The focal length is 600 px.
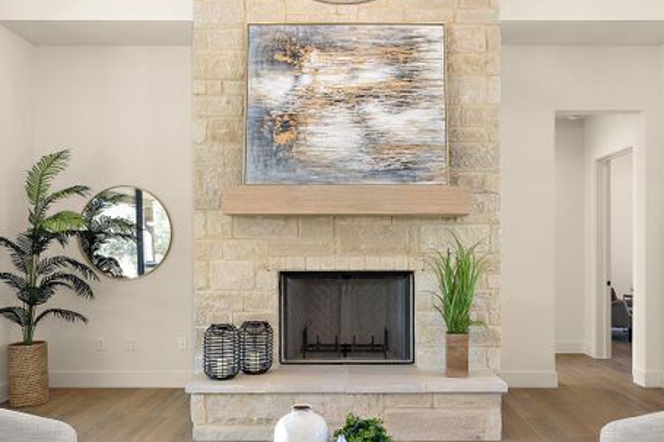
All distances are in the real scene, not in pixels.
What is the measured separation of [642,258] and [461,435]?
2.69m

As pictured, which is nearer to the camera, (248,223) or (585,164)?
(248,223)

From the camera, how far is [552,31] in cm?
510

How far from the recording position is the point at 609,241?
640 centimetres

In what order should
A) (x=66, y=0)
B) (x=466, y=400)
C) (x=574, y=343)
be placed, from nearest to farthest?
(x=466, y=400), (x=66, y=0), (x=574, y=343)

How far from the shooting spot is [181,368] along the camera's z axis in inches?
207

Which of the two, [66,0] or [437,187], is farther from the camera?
[66,0]

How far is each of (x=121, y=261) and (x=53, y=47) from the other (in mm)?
1988

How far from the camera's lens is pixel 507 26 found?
5.05 metres

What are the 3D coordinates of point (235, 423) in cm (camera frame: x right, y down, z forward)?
(-61, 129, 379)

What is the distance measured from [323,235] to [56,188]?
8.69 feet

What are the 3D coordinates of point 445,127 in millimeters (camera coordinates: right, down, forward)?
(784, -630, 4154)

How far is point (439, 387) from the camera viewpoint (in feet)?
12.3

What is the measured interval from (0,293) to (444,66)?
3913 mm

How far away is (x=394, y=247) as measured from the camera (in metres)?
4.24

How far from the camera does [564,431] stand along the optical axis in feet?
12.8

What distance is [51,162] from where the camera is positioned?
487 centimetres

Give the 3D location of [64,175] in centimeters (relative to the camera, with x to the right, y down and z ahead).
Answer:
(-233, -38, 540)

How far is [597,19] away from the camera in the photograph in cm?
485

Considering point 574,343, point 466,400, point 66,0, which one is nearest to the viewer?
point 466,400

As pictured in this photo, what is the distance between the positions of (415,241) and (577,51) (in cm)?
257

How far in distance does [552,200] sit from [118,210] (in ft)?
12.6

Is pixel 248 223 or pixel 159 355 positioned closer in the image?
pixel 248 223
